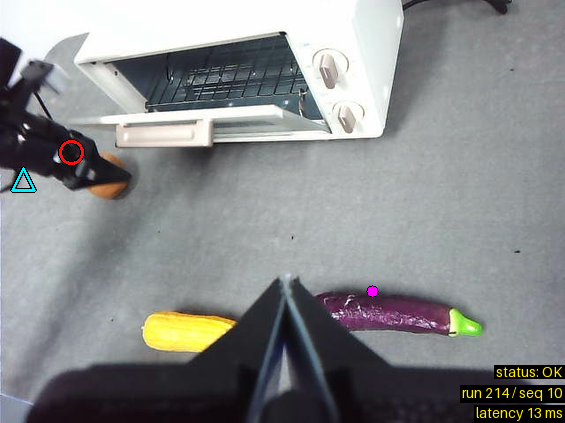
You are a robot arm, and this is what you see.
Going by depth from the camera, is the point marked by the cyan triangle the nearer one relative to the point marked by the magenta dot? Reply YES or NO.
NO.

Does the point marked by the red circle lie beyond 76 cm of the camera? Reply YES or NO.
NO.

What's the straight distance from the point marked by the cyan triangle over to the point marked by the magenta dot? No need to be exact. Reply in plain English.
Straight-line distance, the point marked by the cyan triangle to the point marked by the magenta dot: 69 cm.

